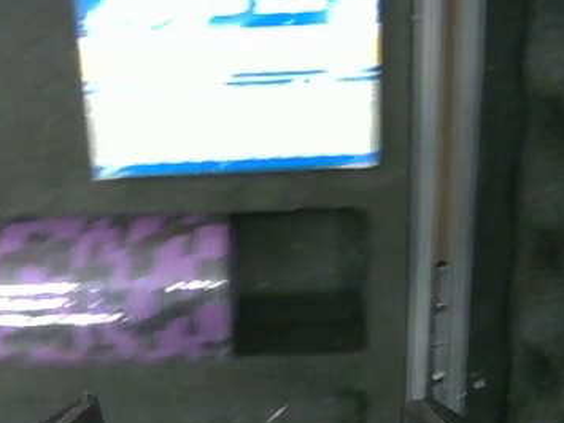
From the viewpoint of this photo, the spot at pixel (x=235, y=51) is 0.156 meters away.
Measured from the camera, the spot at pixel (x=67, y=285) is 0.165 meters away.
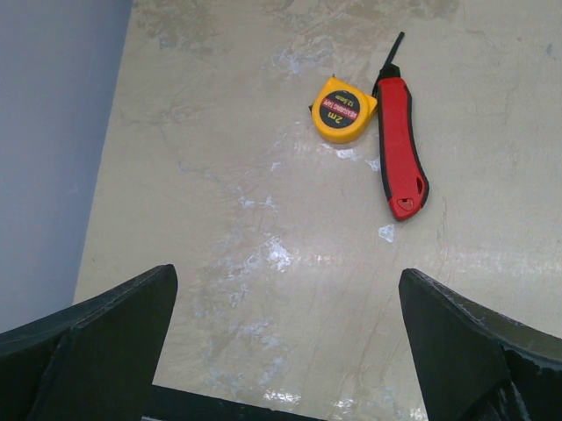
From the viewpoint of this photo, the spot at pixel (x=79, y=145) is 0.457 meters away.
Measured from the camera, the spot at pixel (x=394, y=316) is 0.344 meters away.
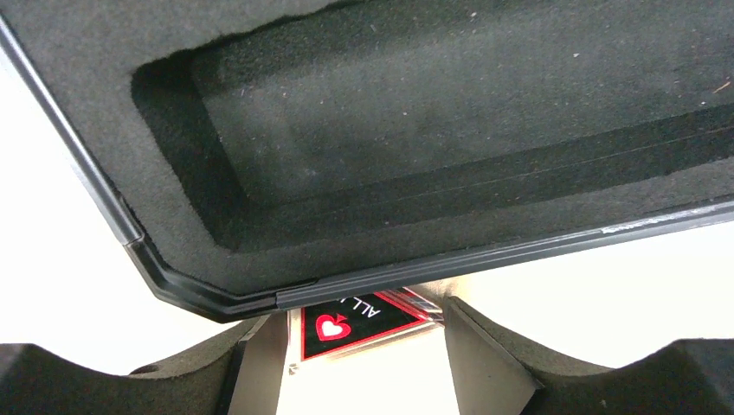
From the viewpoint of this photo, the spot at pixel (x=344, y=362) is 0.171 meters away.
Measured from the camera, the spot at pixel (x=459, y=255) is 0.081 meters away.
